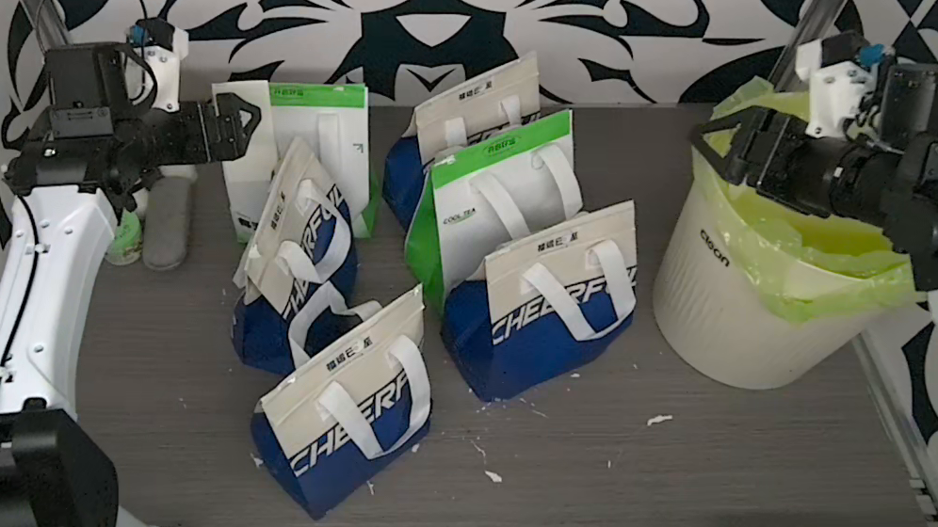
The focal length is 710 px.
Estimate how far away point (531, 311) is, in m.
0.810
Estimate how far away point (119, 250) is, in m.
1.012
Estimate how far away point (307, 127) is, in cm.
93.1
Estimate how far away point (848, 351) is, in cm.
85.6
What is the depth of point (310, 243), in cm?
87.6
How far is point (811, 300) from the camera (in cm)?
70.6
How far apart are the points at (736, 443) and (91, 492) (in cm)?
75.9
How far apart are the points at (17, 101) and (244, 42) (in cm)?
35.4
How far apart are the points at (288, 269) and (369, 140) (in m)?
0.234
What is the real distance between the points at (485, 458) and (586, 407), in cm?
15.0
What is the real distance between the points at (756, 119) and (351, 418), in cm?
45.3
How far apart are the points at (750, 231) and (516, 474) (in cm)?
39.1
